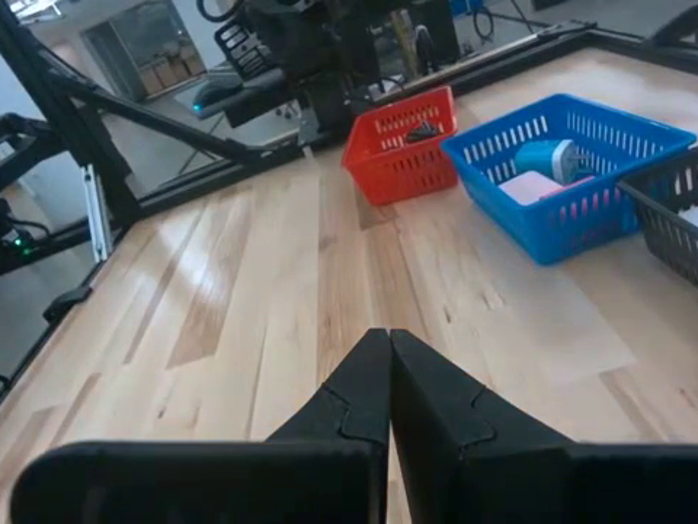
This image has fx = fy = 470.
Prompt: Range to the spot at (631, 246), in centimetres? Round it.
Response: 31 centimetres

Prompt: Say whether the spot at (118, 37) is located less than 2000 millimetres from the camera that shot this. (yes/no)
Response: No

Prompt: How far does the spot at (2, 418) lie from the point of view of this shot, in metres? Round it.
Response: 0.41 metres

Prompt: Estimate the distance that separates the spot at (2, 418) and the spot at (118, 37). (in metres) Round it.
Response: 4.17 metres

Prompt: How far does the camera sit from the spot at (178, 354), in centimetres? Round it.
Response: 40 centimetres

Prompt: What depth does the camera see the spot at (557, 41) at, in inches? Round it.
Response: 26 inches

